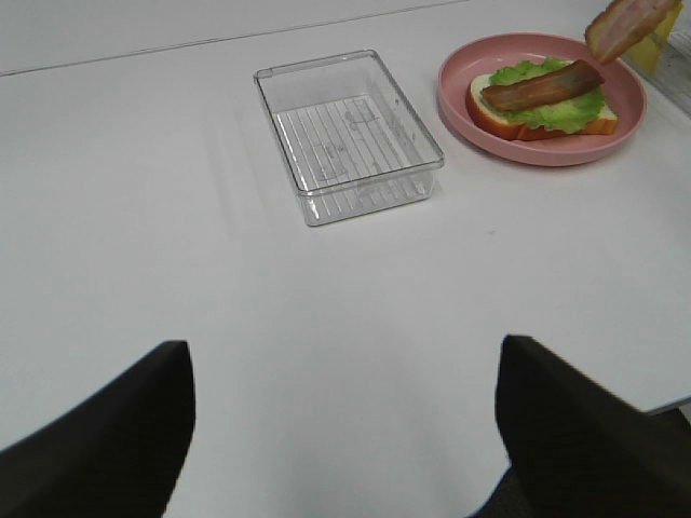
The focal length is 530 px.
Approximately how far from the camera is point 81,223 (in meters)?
0.477

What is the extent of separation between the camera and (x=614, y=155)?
533 millimetres

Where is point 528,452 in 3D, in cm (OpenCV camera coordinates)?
(3.6, 4.2, 10.5)

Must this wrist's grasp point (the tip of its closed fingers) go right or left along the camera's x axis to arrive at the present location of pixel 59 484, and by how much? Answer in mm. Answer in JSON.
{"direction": "left", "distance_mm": 35}

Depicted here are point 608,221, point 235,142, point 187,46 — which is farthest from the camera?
point 187,46

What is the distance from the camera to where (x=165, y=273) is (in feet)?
1.445

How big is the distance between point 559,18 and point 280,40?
0.366m

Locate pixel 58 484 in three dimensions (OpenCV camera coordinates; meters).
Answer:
(-0.035, 0.031, 0.067)

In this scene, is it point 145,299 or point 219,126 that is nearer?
point 145,299

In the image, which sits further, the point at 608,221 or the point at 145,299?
the point at 608,221

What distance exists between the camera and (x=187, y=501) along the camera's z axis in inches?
12.92

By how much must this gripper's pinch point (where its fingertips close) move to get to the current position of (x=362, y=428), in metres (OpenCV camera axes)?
(0.012, 0.097, 0.235)

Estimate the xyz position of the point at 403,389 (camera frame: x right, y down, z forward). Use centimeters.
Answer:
(4.2, 10.8, 37.4)

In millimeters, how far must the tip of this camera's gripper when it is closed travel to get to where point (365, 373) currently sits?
270

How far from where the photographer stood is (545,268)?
44.3cm

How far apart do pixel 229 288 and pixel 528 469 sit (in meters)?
0.350

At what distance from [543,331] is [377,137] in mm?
257

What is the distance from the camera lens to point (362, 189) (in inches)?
18.03

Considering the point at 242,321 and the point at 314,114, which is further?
the point at 314,114

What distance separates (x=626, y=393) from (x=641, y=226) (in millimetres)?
168

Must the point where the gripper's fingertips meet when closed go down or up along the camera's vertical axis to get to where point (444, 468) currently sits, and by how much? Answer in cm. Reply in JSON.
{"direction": "down", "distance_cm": 11.6}

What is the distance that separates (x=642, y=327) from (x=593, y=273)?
0.181 feet

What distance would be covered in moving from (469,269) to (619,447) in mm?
374

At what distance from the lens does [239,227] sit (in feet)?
1.555

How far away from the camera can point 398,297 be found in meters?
0.425

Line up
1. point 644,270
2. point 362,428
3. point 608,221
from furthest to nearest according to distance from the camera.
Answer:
point 608,221, point 644,270, point 362,428

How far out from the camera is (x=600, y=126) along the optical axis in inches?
21.07
